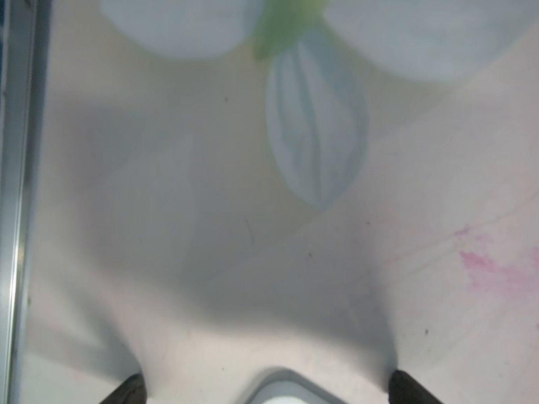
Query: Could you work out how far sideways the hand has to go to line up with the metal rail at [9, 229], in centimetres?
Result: left: 8.1
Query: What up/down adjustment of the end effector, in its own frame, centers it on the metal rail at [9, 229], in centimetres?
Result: up: 5.5
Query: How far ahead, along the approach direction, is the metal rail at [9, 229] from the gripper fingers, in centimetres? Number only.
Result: 0.8
